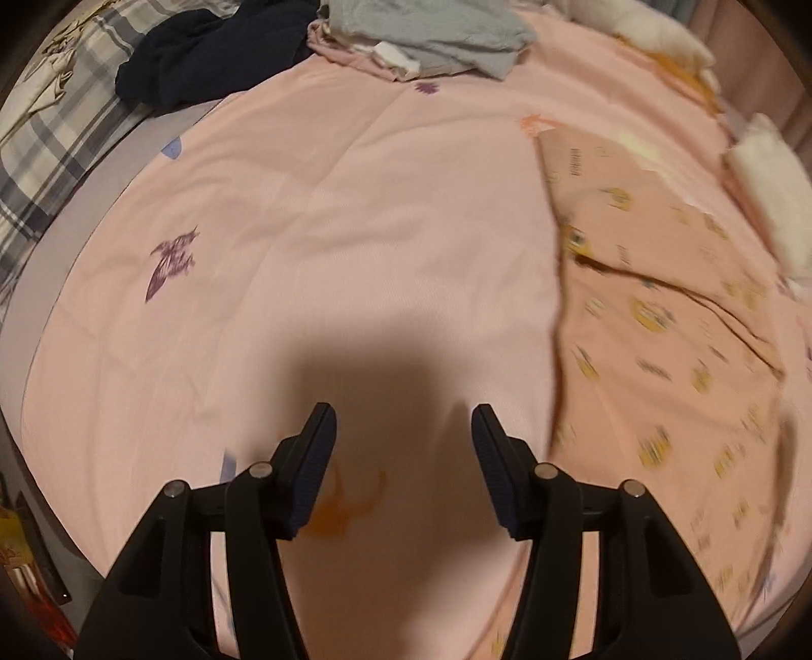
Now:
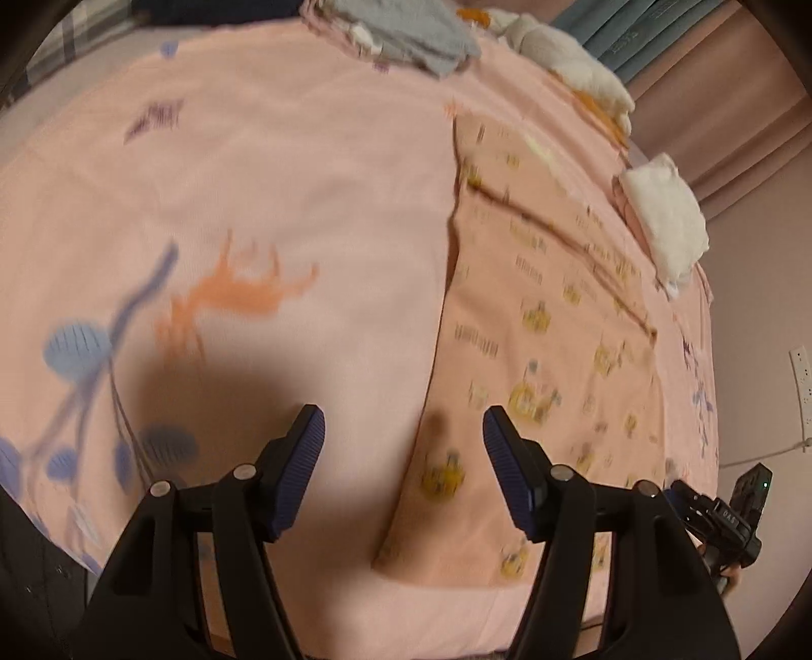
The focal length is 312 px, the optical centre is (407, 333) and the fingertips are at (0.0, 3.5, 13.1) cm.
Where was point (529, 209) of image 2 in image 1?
[651, 273]
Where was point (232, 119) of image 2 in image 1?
[255, 240]
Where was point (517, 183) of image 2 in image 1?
[633, 237]
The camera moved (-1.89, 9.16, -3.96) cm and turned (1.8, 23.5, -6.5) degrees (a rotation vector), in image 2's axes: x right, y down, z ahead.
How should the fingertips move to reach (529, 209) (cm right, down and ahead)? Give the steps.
In image 1: (651, 273)
Lens distortion: too large to triangulate
Estimated depth ≈ 25.7 cm
Right of the camera ≈ 11.3 cm
Down from the camera ≈ -11.5 cm
From the fingertips = (right, down, depth) - fingertips = (11.3, -11.5, 25.7) - (0.0, 3.5, 13.1) = (11.3, -15.0, 12.6) cm
Would closing now pinch that exact spot? no
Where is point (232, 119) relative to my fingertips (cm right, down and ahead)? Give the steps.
In image 1: (255, 240)
Lens distortion: too large to triangulate
Estimated depth ≈ 15.8 cm
Right of the camera ≈ -12.6 cm
Down from the camera ≈ -15.5 cm
From the fingertips = (right, down, depth) - fingertips = (-12.6, -15.5, 15.8) - (0.0, 3.5, 13.1) = (-12.6, -19.0, 2.7) cm
Would closing now pinch that exact spot? no
